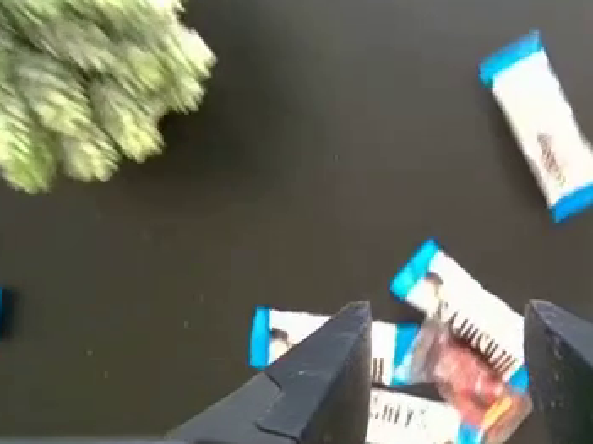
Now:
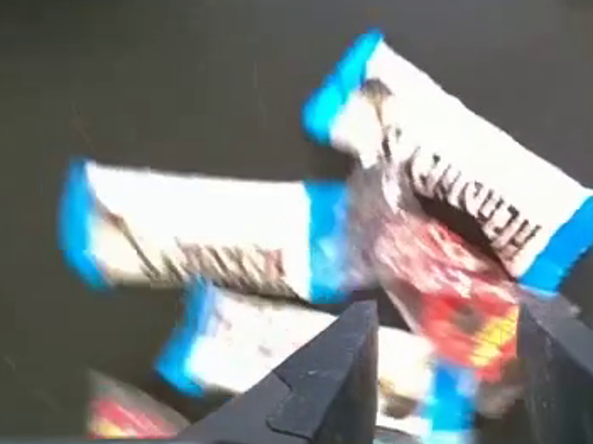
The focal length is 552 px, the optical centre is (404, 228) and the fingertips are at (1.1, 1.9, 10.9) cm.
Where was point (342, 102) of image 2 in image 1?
[414, 279]
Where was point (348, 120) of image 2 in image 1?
[418, 292]
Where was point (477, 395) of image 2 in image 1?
[481, 442]
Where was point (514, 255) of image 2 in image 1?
[503, 373]
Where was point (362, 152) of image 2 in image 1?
[428, 311]
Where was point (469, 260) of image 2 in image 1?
[482, 371]
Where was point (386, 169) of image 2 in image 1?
[438, 323]
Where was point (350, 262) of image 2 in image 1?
[417, 369]
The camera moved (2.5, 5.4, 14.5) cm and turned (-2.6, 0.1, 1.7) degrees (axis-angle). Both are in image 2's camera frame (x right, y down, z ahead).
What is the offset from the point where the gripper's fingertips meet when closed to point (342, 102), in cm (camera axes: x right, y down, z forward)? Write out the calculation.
In image 1: (414, 279)
Lens distortion: small
Corrected for the turn = (414, 279) rotated by (2.6, -0.1, -1.7) degrees = (414, 254)
Parallax in y = 254 - 102 = 152 px
Pixels from centre = 254 - 228 = 26 px
Depth = (focal length * move down - pixels from centre * move ahead) / parallax = (552 * 5.4 - 26 * 14.5) / 152 = (2980.8 - 377) / 152 = 2603.8 / 152 = 17.1 cm
Right of the camera = (x - centre x) * depth / focal length = (342 - 404) * 17.1 / 552 = -1.9 cm
Down from the camera = (y - centre y) * depth / focal length = (102 - 228) * 17.1 / 552 = -3.9 cm
From the fingertips = (right, down, depth) - fingertips = (-1.9, -3.9, 17.1) - (1.1, 1.9, 10.9) = (-3.0, -5.8, 6.2) cm
Would closing now pinch that exact spot? no
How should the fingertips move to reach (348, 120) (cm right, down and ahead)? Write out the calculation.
In image 1: (418, 292)
Lens distortion: small
Corrected for the turn = (418, 292) rotated by (2.6, -0.1, -1.7) degrees = (418, 266)
Parallax in y = 266 - 120 = 146 px
Pixels from centre = 266 - 228 = 38 px
Depth = (focal length * move down - pixels from centre * move ahead) / parallax = (552 * 5.4 - 38 * 14.5) / 146 = (2980.8 - 551) / 146 = 2429.8 / 146 = 16.6 cm
Right of the camera = (x - centre x) * depth / focal length = (348 - 404) * 16.6 / 552 = -1.7 cm
Down from the camera = (y - centre y) * depth / focal length = (120 - 228) * 16.6 / 552 = -3.2 cm
From the fingertips = (right, down, depth) - fingertips = (-1.7, -3.2, 16.6) - (1.1, 1.9, 10.9) = (-2.8, -5.1, 5.7) cm
Would closing now pinch that exact spot? no
